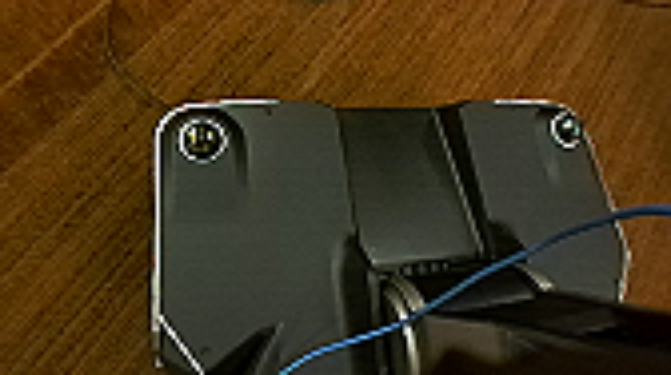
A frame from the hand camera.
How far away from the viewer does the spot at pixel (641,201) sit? It's about 98.3 cm away.
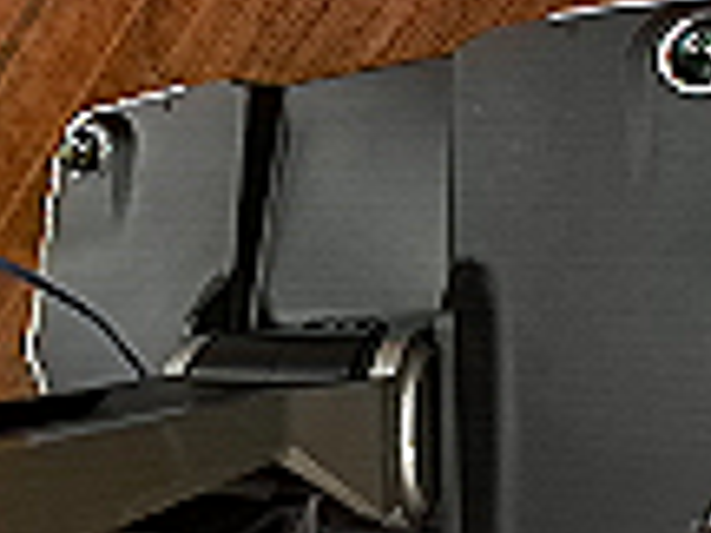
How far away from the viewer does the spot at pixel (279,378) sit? It's about 34.4 cm away.
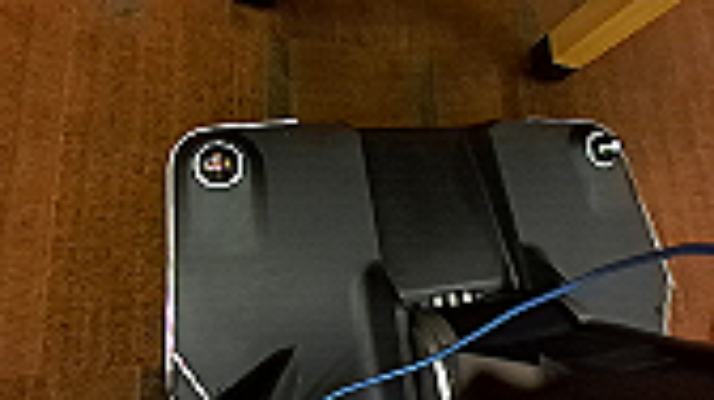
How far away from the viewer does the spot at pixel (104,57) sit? It's about 70.6 cm away.
